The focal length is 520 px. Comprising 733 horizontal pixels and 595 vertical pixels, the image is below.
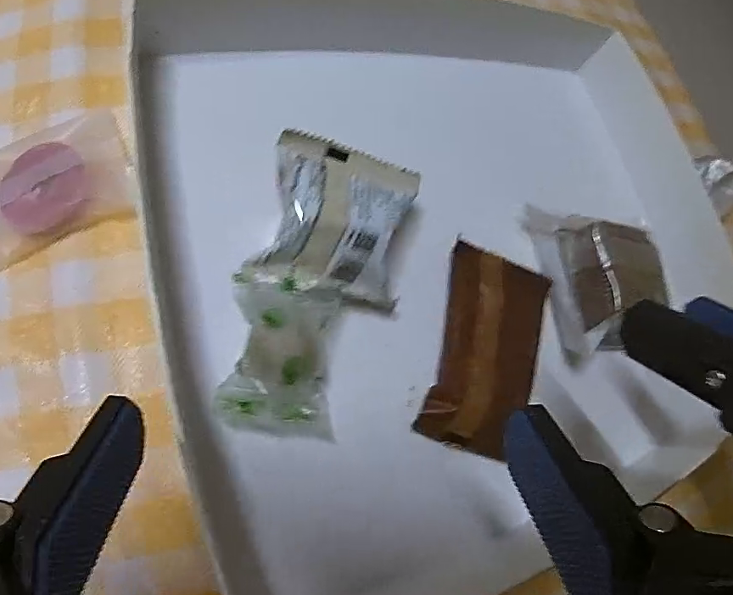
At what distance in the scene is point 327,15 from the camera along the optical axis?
244mm

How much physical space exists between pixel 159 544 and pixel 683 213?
0.333 meters

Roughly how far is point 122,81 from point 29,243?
0.306 ft

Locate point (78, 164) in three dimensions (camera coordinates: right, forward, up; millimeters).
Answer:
(-131, 214, 59)

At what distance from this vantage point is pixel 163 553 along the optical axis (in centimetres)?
18.4

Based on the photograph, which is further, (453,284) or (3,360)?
(453,284)

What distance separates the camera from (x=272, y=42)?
250 mm

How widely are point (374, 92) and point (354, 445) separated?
6.84 inches

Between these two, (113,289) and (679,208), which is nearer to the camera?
(113,289)

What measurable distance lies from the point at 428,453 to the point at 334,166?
127 mm

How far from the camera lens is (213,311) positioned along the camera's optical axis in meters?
0.212

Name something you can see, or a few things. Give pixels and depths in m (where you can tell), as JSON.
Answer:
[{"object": "green-dotted clear packet", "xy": [282, 361]}, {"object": "pink round sweet", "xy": [39, 187], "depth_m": 0.206}, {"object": "white tray", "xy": [187, 217], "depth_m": 0.219}, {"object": "clear-wrapped square cake", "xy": [599, 276]}, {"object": "silver packet", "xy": [344, 217], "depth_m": 0.212}, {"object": "brown bar", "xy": [484, 344], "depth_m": 0.229}]

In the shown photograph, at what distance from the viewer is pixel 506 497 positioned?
224 mm

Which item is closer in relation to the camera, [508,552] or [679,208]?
[508,552]

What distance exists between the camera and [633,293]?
23.2cm

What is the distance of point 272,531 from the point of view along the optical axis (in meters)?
0.194

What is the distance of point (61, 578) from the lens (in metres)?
0.064

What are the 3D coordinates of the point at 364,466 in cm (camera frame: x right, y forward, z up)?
(0.0, 21.1, -6.9)
